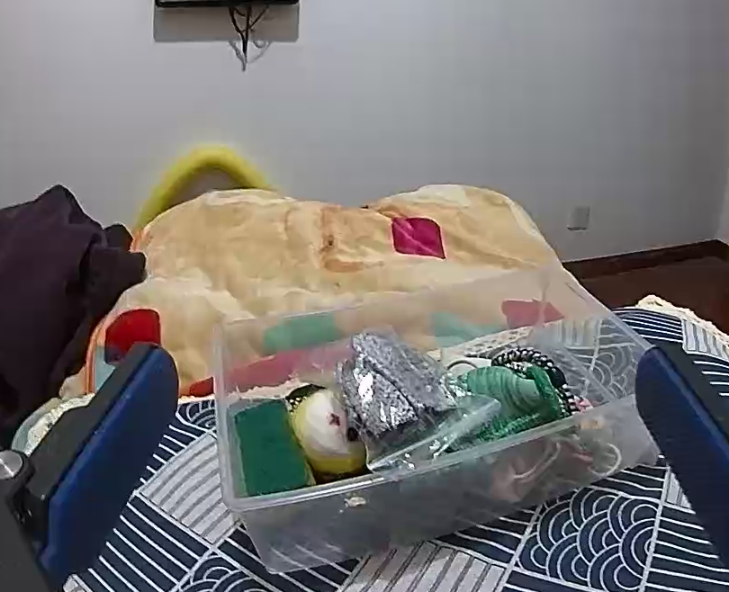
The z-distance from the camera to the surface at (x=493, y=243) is 90.5 cm.
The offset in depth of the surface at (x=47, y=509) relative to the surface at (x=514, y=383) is -21.1 cm.
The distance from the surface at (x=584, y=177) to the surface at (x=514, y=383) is 182.6 cm.
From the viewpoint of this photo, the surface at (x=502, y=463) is 26.9 cm away.
